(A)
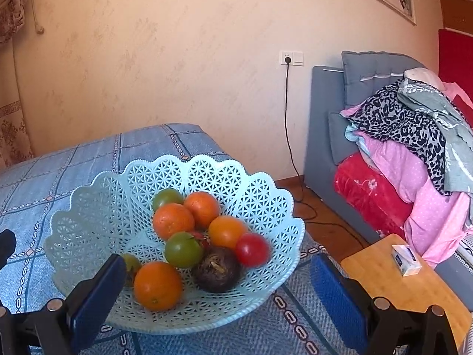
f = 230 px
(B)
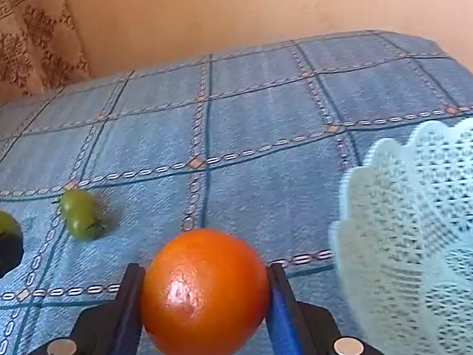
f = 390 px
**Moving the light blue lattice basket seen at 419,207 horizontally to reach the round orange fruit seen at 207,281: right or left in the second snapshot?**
left

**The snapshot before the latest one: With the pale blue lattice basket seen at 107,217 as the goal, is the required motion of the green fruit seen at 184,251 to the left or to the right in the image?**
left

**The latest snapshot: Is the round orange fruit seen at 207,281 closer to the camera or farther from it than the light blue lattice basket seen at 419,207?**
closer

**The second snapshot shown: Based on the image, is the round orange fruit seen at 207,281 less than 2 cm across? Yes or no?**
no

